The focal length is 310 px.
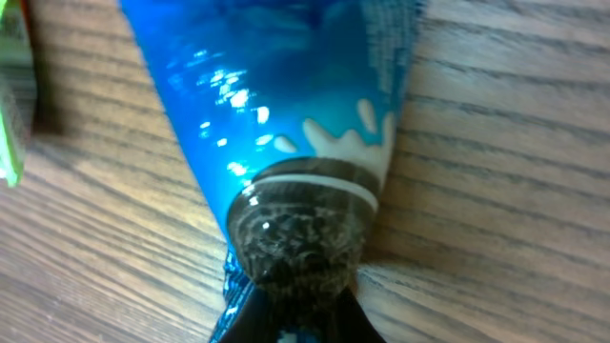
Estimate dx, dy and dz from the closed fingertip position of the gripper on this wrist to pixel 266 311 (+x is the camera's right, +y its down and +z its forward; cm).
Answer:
(-0.7, -0.5, -2.9)

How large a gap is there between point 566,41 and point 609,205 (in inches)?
1.79

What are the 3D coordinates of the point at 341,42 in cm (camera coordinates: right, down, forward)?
(0.9, -2.9, 6.9)

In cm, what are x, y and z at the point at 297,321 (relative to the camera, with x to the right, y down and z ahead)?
(-0.1, 3.4, 6.8)

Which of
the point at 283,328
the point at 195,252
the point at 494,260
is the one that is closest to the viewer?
the point at 283,328

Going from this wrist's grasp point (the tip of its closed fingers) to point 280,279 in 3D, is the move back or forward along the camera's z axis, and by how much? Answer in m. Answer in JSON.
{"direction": "back", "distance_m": 0.026}

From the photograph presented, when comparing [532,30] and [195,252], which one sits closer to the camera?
[532,30]

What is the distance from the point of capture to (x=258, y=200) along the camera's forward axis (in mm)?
71

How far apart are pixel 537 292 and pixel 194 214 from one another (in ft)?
0.374

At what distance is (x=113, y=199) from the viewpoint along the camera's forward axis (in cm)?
11.9

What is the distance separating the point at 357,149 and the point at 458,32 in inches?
1.69

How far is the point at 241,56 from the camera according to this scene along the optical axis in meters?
0.071

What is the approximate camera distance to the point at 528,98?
0.080 m

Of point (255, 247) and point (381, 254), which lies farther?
point (381, 254)

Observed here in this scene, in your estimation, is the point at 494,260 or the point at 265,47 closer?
the point at 265,47

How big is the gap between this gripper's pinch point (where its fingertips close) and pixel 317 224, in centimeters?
3.5

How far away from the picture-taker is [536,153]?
83mm

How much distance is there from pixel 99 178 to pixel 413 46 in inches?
4.68

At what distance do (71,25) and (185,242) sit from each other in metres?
0.085

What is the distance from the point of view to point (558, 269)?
3.53 inches

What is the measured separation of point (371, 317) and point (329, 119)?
7.6cm

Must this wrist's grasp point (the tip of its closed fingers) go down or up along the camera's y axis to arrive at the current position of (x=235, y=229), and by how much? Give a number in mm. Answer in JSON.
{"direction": "up", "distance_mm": 20}

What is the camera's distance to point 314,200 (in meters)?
0.069

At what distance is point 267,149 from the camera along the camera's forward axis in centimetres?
7.1

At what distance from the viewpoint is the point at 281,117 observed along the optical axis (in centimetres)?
7.0

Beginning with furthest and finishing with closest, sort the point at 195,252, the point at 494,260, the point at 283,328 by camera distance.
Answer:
the point at 195,252 > the point at 494,260 > the point at 283,328

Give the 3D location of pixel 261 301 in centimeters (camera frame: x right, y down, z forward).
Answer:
(-0.9, 2.9, 6.9)
